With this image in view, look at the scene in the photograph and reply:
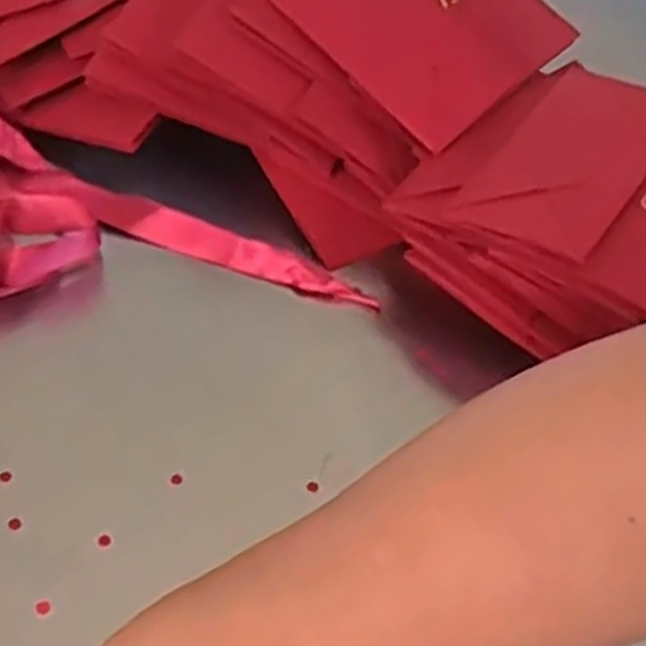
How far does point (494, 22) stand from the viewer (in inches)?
20.38

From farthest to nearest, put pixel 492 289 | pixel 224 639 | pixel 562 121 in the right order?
pixel 562 121 > pixel 492 289 > pixel 224 639

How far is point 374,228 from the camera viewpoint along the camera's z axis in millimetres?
490

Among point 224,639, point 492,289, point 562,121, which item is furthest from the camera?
point 562,121

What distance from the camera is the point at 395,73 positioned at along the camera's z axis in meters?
0.485

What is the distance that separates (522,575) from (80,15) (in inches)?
16.34

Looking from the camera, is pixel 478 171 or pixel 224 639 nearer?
pixel 224 639

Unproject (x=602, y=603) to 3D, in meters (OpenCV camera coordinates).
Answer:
(0.066, 0.066, 0.225)

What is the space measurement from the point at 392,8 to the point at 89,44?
166 millimetres

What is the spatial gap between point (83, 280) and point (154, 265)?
36mm

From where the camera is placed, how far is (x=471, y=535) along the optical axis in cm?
22.4

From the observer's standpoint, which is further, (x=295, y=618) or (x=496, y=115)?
(x=496, y=115)

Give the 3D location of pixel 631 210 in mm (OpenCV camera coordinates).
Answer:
(142, -52, 432)

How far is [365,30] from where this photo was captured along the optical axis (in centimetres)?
49.6

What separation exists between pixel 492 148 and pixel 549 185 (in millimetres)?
46

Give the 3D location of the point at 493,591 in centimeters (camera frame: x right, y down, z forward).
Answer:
(3.9, 6.2, 22.1)

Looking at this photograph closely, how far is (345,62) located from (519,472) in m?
0.311

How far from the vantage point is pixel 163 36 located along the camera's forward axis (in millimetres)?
492

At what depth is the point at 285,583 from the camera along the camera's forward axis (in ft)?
0.734

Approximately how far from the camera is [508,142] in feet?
1.559

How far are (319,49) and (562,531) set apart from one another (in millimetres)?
329

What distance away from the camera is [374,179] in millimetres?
490

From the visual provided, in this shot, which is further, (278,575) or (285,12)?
(285,12)
